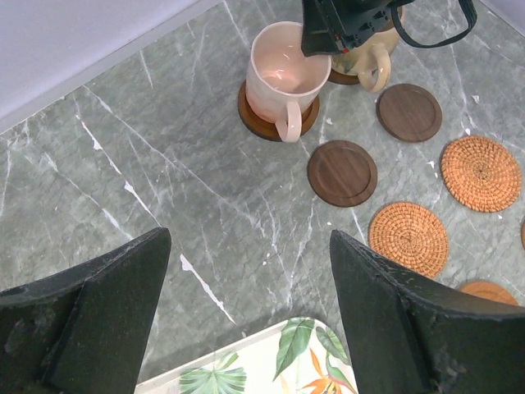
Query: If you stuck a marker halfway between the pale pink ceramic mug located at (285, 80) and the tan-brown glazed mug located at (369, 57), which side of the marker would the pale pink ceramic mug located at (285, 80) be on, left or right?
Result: Left
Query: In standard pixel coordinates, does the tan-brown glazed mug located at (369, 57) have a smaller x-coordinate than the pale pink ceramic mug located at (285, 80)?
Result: No
